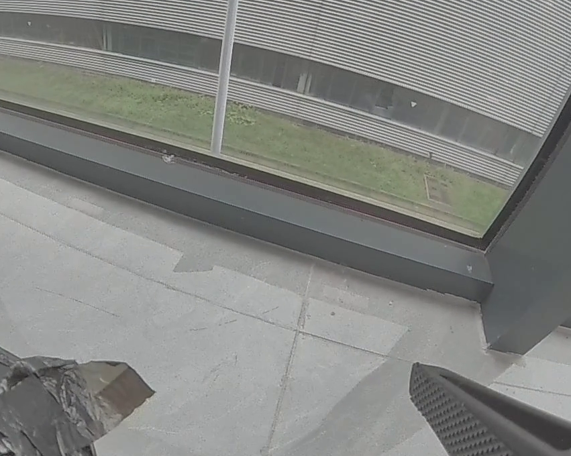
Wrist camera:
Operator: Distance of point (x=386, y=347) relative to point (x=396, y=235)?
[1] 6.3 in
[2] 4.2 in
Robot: [1] 6.3 in
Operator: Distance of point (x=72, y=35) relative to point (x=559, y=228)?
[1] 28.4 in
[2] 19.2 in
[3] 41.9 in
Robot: [1] 28.4 in
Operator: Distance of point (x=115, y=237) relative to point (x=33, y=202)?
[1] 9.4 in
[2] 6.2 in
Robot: [2] 6.2 in
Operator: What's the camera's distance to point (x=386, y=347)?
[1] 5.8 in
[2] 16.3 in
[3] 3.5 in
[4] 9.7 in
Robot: [2] 16.3 in
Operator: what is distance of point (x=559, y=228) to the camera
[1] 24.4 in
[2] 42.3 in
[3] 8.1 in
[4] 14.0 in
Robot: [4] 14.0 in
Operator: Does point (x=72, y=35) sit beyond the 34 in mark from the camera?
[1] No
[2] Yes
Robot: [1] No
